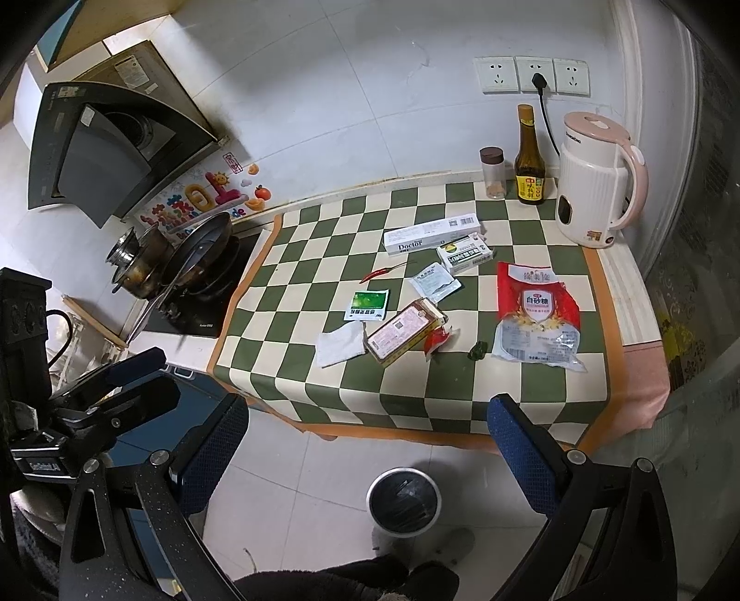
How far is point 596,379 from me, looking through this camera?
31.3 cm
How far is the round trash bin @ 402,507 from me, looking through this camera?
87.8 cm
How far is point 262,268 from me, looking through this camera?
74.9 cm
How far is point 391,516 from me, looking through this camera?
81.7 cm
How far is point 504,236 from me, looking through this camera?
51.7 cm
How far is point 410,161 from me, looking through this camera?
63.0 cm
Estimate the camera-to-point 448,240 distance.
55.1 cm
